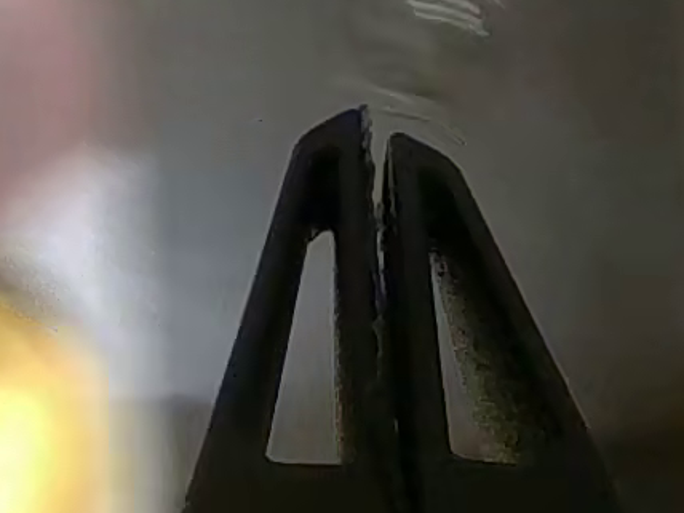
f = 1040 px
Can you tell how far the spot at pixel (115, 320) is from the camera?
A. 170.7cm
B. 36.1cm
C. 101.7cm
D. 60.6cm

B.

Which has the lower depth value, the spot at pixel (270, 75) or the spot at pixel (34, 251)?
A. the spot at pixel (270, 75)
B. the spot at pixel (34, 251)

B.

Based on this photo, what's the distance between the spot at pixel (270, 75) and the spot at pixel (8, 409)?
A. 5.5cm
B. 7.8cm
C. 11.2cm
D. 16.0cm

D.

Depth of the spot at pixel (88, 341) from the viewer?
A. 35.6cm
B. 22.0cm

A.

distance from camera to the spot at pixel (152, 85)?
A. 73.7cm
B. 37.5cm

B.

